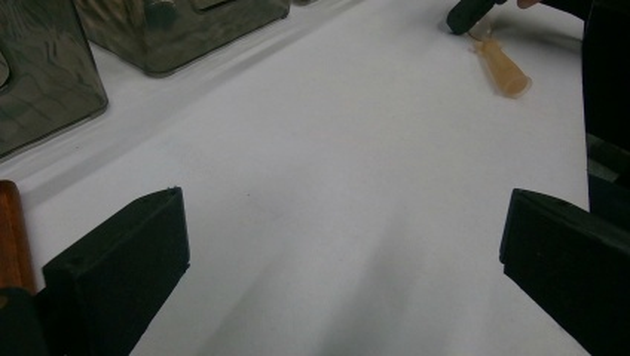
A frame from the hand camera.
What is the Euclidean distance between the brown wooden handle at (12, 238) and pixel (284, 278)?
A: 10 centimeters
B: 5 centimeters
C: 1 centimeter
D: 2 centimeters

A

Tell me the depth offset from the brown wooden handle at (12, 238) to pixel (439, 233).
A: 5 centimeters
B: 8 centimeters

A

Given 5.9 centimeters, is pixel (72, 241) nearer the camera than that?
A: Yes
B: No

B

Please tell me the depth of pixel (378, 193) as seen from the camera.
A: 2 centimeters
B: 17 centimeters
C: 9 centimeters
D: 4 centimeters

B

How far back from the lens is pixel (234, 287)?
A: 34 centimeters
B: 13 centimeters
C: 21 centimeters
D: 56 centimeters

B

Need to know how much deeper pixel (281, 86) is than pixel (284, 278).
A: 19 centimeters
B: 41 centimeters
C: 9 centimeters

C

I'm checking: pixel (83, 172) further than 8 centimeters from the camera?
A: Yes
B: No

A

